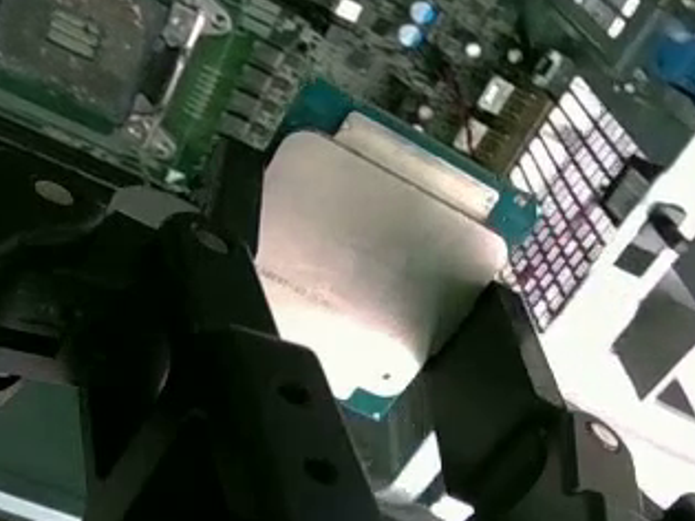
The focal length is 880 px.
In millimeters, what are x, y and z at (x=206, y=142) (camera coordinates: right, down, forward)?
(-57, -47, 352)

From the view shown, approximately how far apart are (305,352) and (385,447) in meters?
0.205

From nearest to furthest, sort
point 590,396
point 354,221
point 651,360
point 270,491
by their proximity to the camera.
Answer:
point 270,491
point 354,221
point 651,360
point 590,396

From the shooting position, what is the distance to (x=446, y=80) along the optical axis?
0.341 m

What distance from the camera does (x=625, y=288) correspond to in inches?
8.51

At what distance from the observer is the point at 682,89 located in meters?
0.223

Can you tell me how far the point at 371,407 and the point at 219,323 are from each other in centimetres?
7.4

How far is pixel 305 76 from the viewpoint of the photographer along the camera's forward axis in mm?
341

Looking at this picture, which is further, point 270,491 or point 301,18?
point 301,18

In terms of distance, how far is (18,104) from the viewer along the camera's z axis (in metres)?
0.339

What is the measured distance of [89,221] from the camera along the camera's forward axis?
4.07 inches

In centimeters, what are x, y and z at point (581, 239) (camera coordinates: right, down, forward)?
(6.4, -0.5, 24.6)

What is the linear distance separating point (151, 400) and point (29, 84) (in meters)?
0.269

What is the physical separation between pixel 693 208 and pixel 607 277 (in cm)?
2.5

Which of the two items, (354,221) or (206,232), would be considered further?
(354,221)

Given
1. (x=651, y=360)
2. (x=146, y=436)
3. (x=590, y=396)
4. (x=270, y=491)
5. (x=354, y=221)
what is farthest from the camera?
(x=590, y=396)

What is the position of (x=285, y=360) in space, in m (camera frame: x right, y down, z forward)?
(-0.006, 0.010, 0.089)

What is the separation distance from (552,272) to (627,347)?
18.1cm

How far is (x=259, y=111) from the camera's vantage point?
0.346m

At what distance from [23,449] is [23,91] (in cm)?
14.6

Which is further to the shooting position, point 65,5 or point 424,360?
point 65,5

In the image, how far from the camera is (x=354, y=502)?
0.246 feet

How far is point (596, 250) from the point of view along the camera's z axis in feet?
0.763
